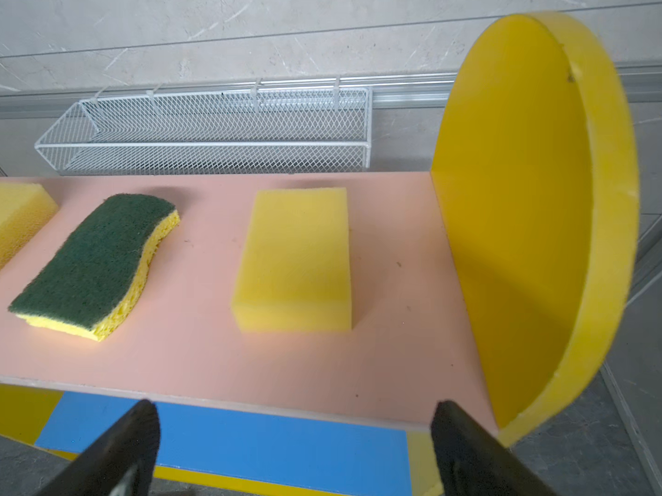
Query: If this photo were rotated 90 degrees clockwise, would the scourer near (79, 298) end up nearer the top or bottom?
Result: top
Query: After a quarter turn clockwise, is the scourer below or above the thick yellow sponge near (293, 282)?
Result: above
